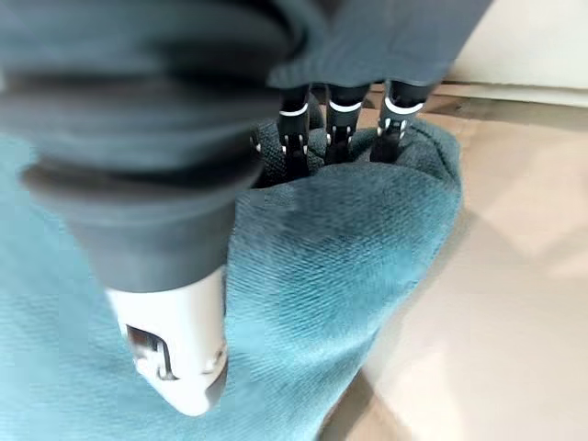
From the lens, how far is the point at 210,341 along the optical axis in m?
0.076

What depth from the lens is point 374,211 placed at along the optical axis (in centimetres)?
10.4

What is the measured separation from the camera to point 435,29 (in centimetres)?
6.2

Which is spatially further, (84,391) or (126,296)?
(84,391)

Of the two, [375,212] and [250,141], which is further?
[375,212]

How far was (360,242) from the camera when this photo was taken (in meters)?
0.104

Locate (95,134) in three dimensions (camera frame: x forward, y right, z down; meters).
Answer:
(0.043, -0.027, -0.015)

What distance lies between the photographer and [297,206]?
0.104 metres

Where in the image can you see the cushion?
[367,238]

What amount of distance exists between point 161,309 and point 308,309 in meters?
0.054

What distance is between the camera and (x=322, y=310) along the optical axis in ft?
0.346

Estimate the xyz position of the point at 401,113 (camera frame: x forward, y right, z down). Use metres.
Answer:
(0.116, 0.048, -0.049)

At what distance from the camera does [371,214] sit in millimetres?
104

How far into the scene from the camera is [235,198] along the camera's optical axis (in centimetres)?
6.1

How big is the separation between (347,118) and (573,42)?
0.125 meters

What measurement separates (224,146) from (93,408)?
0.135 metres
